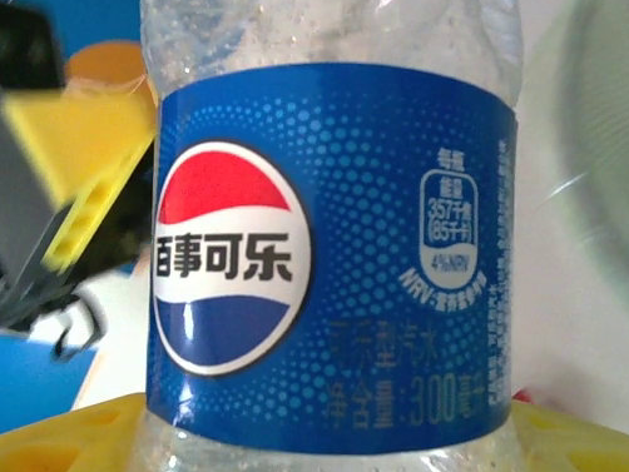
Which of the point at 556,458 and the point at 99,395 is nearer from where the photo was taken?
the point at 556,458

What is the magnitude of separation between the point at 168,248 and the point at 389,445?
0.141 ft

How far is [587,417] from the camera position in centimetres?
38.0

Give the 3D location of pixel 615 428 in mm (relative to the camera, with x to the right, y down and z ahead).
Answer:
(228, 146, 364)

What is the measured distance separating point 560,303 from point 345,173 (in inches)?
16.34

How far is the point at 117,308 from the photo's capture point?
0.735 m

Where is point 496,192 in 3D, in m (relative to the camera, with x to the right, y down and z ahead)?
(0.028, -0.007, 0.077)

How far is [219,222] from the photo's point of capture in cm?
6.9

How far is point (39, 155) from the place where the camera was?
0.141 m

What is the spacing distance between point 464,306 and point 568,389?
1.281 ft

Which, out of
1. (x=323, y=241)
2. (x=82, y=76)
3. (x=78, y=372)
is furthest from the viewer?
(x=78, y=372)

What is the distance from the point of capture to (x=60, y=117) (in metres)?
0.144

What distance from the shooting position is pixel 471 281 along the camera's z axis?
0.072 m

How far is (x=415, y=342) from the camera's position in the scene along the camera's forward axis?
0.218 feet

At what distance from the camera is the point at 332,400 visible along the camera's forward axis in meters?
0.063

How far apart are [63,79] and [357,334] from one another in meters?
0.235

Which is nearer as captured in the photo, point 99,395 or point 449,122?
point 449,122

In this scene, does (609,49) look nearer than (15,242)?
No

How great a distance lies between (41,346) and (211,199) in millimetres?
737

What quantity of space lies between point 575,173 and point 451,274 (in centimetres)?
11.4

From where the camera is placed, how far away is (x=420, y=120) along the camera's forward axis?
0.225ft

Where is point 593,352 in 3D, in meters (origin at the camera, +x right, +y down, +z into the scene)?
(0.225, 0.094, 0.390)

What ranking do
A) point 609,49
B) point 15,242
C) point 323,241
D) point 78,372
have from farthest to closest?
point 78,372 → point 609,49 → point 15,242 → point 323,241
